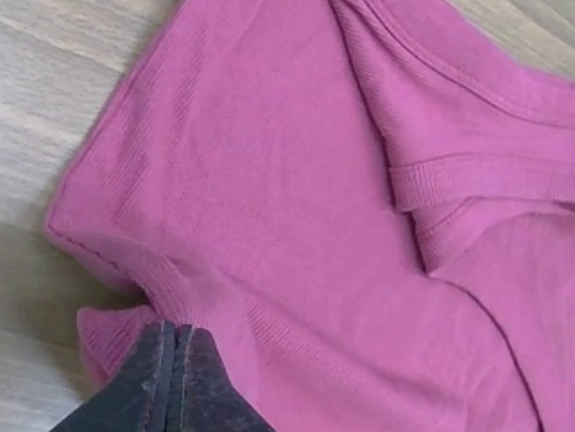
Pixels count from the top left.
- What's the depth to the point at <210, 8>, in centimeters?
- about 26.7 cm
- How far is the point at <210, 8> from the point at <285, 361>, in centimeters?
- about 14.2 cm
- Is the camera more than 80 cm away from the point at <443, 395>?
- no
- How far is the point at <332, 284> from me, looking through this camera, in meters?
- about 0.305 m
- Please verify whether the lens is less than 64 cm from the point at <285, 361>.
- yes
